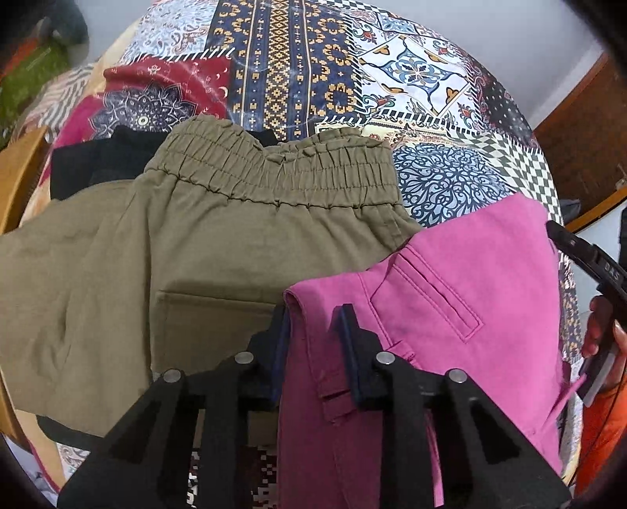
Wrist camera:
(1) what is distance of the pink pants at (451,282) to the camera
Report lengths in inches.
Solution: 4.9 inches
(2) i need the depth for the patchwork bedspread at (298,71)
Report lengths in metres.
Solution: 0.217 metres
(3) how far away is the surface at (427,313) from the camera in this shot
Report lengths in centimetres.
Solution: 12.0 centimetres
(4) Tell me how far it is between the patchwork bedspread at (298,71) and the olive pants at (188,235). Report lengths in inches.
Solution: 8.9 inches
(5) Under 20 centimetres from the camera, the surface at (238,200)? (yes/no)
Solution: Yes
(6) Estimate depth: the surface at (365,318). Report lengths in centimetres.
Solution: 11.9 centimetres
